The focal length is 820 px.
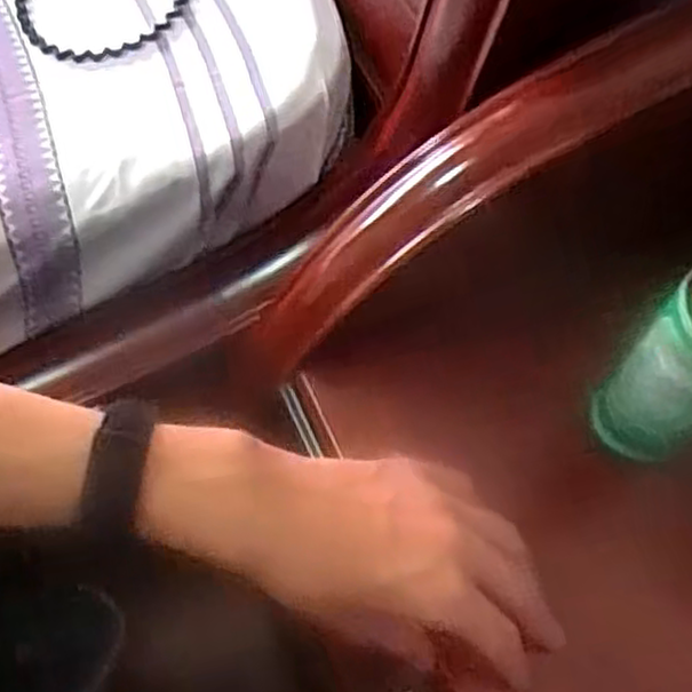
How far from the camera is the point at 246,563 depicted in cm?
32.3

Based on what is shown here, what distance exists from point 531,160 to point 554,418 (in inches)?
8.43

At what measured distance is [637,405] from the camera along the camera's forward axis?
41.0 centimetres

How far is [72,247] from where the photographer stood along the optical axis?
1.660 feet

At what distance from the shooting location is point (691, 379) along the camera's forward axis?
1.244ft

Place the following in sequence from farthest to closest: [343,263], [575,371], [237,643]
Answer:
[237,643] > [575,371] > [343,263]

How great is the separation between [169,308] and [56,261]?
3.80 inches

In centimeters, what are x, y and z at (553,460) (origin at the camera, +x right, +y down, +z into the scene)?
(13.8, 7.9, 57.2)

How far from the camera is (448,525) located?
361mm

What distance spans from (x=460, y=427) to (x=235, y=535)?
0.284 m

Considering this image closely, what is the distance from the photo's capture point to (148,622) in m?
0.870

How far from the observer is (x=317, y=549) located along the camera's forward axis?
13.03 inches

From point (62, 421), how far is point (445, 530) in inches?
6.69

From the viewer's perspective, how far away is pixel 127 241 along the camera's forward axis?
52.1 cm

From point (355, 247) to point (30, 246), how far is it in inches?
8.04

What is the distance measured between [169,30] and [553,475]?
39.7 centimetres

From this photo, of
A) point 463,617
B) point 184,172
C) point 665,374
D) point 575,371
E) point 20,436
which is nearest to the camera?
point 20,436

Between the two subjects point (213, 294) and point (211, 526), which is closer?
point (211, 526)

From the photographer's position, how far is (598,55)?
427 millimetres

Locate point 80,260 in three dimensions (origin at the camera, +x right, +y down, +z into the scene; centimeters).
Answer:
(-17.2, -5.5, 51.5)

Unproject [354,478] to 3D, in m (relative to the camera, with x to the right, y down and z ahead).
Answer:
(0.003, 0.060, 0.362)

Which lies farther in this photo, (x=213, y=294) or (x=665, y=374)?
(x=213, y=294)

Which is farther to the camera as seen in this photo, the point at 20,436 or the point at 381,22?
the point at 381,22
